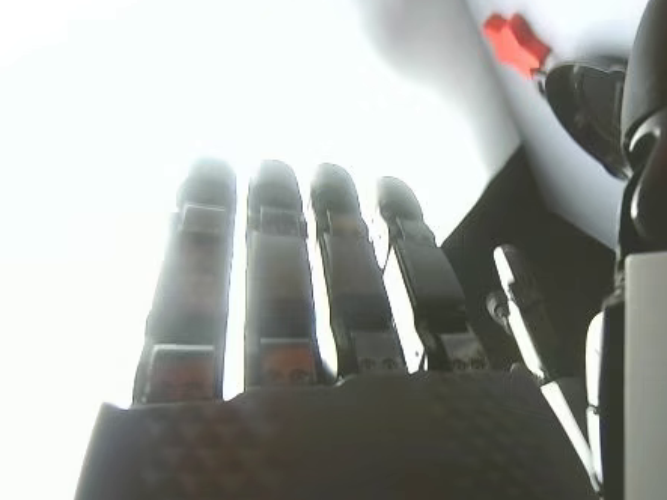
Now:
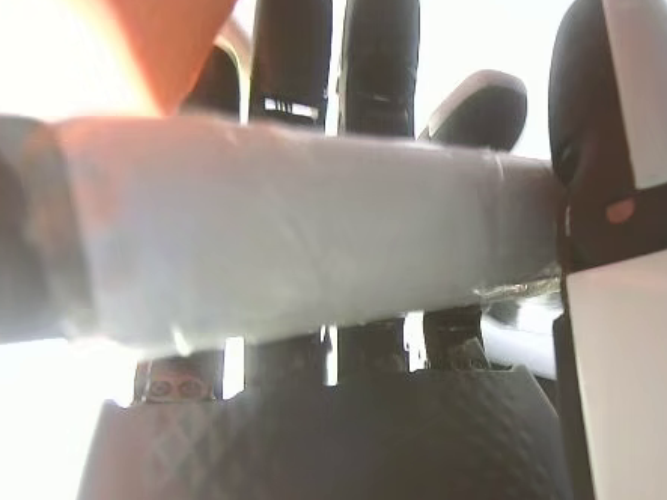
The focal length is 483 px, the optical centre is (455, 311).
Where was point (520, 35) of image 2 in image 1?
out of view
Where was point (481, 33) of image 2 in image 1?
out of view
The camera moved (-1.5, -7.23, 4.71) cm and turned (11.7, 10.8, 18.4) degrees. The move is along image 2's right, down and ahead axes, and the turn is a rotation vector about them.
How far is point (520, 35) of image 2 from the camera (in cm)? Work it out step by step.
Match in image 1: out of view, so can't triangulate
Depth by eye ≈ 16.4 cm
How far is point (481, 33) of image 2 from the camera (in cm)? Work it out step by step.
Match in image 1: out of view, so can't triangulate
Depth by eye ≈ 16.8 cm
